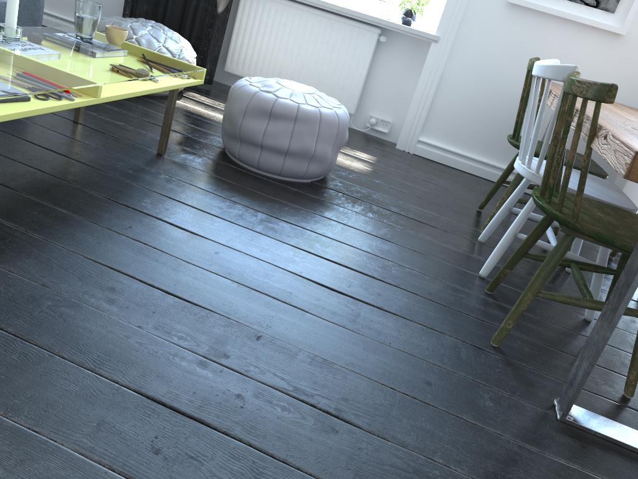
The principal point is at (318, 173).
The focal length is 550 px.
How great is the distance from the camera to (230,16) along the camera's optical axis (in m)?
3.91

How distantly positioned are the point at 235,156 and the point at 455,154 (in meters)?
1.68

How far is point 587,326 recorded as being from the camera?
1970 mm

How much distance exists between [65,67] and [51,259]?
8081mm

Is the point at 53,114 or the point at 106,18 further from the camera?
the point at 106,18

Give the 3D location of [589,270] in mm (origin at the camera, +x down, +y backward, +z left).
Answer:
(325, -1853, -914)

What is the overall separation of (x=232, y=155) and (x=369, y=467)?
5.63 ft

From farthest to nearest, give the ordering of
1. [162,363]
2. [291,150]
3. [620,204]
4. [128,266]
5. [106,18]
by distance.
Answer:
1. [106,18]
2. [291,150]
3. [620,204]
4. [128,266]
5. [162,363]

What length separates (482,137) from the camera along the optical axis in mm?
3547

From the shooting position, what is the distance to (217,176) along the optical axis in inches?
91.3

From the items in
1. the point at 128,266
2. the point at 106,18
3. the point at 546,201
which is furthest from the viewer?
the point at 106,18

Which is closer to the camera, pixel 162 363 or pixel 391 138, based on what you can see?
pixel 162 363

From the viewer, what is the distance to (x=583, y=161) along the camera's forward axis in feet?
4.88

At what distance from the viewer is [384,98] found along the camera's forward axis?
12.4 feet

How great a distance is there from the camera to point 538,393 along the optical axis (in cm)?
150

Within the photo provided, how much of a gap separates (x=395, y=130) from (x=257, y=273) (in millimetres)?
2326

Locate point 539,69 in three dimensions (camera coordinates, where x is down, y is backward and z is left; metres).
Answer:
(-0.38, -1.99, -0.80)

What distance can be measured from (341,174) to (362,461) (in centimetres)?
180

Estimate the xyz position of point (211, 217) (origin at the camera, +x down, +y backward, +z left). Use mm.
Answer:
(155, -1936, 379)

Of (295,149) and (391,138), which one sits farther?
(391,138)

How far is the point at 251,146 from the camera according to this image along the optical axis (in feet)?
8.06

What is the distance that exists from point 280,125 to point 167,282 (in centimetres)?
106

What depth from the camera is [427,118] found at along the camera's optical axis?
3611 mm
